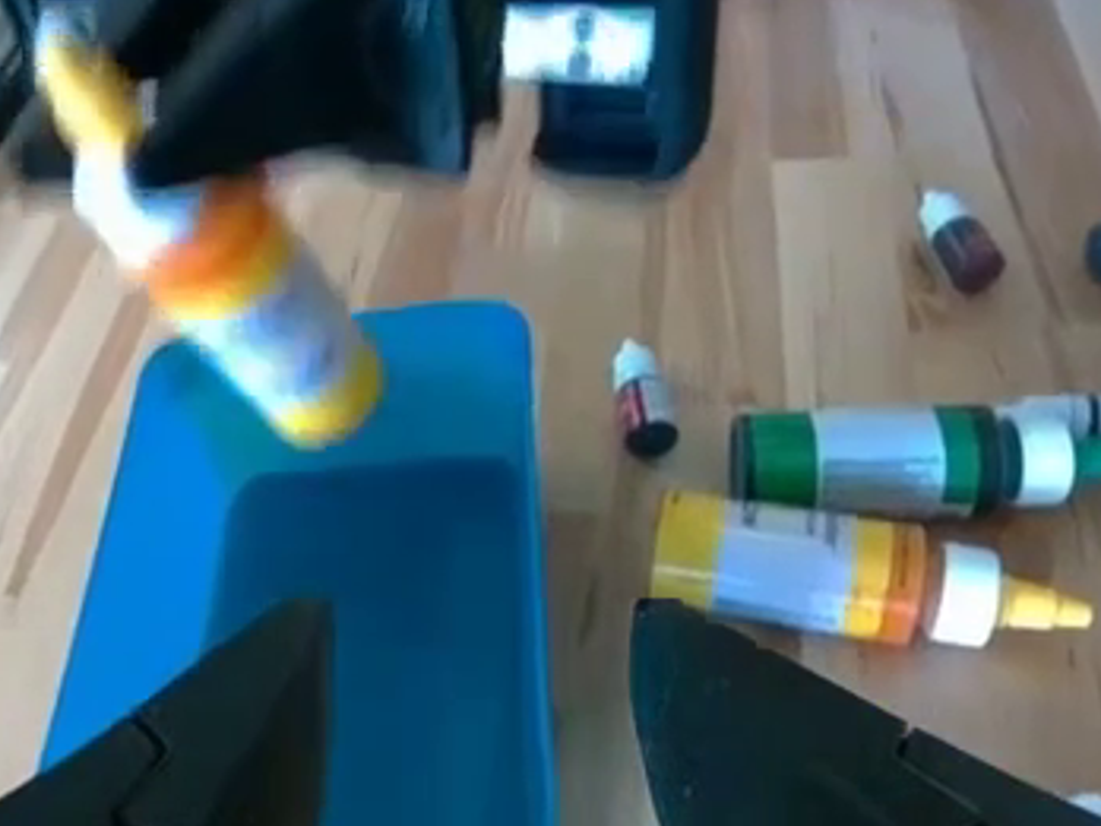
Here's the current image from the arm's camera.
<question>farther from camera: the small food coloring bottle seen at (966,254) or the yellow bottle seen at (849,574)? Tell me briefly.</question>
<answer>The more distant is the small food coloring bottle.</answer>
